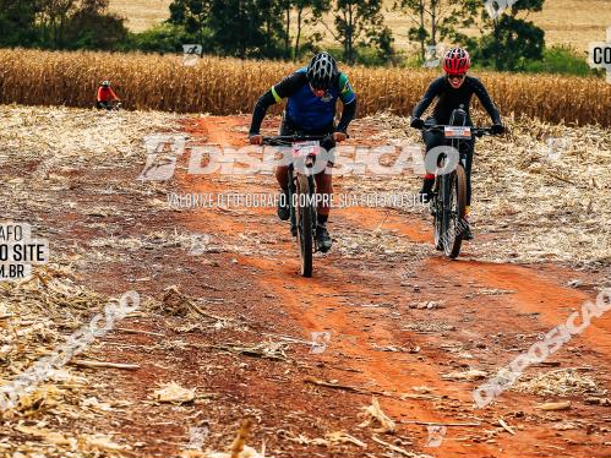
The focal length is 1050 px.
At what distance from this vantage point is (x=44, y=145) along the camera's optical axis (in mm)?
20480

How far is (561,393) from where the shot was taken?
782 centimetres

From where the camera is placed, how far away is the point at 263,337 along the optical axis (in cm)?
879

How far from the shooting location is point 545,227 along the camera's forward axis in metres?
14.2

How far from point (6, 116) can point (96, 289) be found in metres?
18.1

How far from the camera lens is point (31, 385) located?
22.8ft

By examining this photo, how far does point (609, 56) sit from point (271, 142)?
1588 inches

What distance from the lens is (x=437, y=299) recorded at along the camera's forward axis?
10518 millimetres

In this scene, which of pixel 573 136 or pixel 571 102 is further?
pixel 571 102

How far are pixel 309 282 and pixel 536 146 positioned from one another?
11172mm

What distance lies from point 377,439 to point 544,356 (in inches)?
98.9

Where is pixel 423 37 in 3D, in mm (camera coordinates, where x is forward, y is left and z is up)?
(50290, -5654, 9215)

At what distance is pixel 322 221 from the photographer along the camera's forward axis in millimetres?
11468

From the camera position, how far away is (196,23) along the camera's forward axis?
51.7 metres

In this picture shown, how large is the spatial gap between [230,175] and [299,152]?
7.90 metres

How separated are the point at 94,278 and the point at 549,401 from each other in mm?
4707

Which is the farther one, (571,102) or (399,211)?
(571,102)

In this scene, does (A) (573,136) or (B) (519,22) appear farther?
(B) (519,22)

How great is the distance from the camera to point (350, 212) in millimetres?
15774

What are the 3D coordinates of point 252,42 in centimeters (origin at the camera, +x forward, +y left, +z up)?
(5132, 258, 915)

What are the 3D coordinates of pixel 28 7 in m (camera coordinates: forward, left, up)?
(48.58, 12.85, 10.26)

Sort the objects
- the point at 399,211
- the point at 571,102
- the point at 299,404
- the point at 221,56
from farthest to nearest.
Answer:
the point at 221,56, the point at 571,102, the point at 399,211, the point at 299,404

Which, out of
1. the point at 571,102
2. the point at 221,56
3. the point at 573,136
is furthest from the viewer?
the point at 221,56
